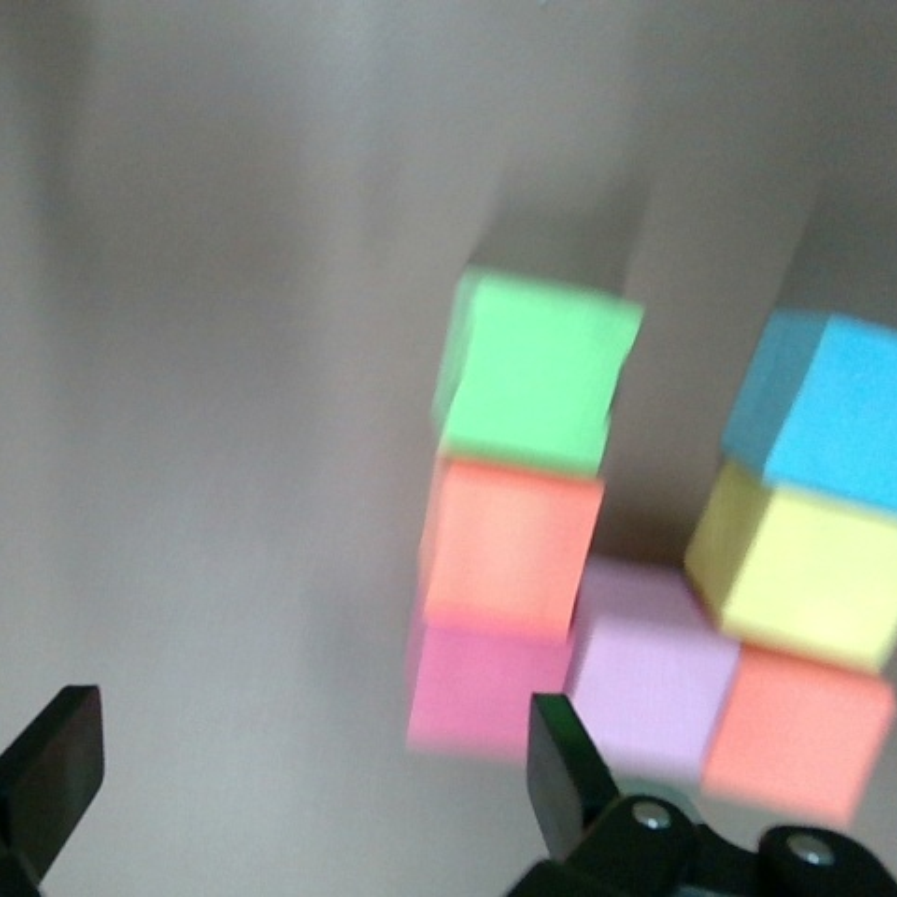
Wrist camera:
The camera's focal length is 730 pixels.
Would an arrow drawn from the gripper pointing away from the blue block at (x=845, y=406) aim to the right or left? Answer: left
Which way, left or right, would I slide the gripper in a photo edit to move it toward the yellow block at (x=798, y=570)? Answer: right
If the camera rolled a full turn around its lens axis, which side of the image would the blue block at (x=845, y=406) be on, left or right? Answer: right
